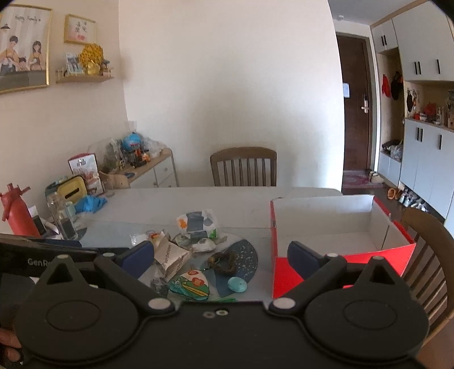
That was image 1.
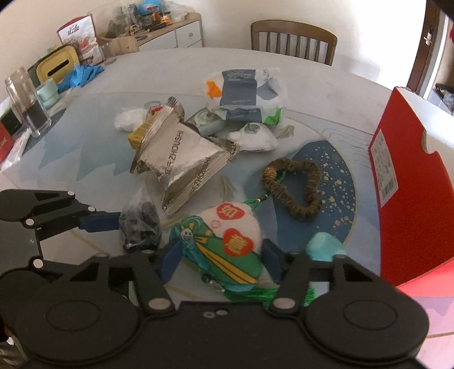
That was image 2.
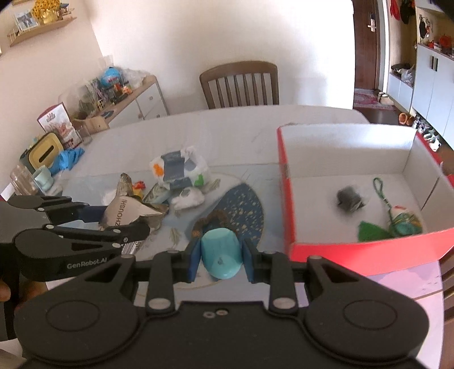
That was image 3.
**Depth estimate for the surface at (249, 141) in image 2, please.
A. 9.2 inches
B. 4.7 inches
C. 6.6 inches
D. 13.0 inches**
A.

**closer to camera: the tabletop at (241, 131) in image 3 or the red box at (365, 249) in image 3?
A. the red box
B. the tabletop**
A.

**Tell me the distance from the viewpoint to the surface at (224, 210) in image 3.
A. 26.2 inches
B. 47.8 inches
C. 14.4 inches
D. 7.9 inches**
C.

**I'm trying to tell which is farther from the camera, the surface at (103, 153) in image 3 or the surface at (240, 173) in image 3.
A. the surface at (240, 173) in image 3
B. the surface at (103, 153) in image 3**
B.

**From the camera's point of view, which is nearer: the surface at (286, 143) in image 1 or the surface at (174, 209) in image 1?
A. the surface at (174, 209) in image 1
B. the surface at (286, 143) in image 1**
A.

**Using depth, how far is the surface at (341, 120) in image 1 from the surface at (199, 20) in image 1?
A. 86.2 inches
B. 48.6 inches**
B.

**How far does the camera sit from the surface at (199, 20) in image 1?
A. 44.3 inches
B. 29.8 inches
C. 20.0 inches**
A.

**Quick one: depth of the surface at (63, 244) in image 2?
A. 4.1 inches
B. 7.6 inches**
B.

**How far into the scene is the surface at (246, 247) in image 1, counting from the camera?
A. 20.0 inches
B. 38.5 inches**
A.

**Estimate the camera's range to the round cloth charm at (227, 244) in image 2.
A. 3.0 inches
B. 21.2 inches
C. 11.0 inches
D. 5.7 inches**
D.

